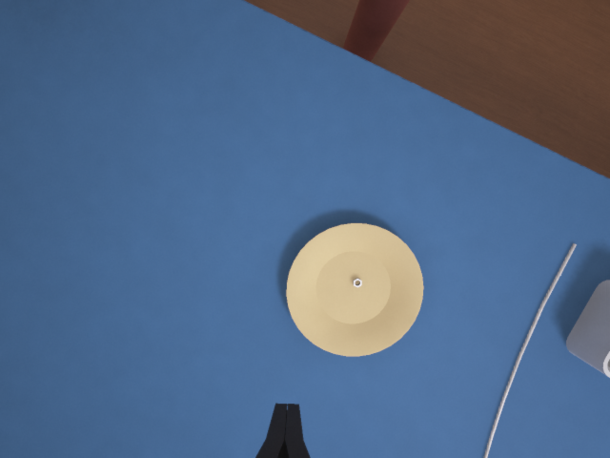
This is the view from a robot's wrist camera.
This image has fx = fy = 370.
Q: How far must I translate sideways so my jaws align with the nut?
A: right: 7.2 centimetres
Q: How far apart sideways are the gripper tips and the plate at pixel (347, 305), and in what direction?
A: right: 6.0 centimetres
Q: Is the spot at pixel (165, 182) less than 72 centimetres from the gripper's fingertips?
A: yes
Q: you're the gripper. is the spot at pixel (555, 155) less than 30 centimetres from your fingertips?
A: no
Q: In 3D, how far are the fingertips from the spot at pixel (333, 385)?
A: 32.5 centimetres
